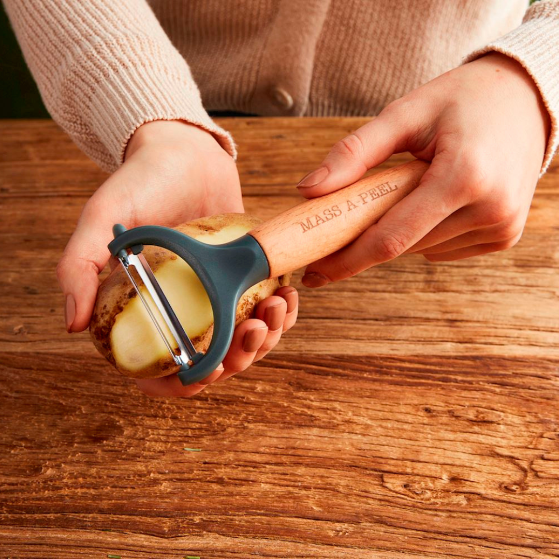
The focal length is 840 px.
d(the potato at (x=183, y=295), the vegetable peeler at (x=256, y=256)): 40 mm
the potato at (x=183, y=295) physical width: 57 mm
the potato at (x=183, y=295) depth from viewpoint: 394 mm
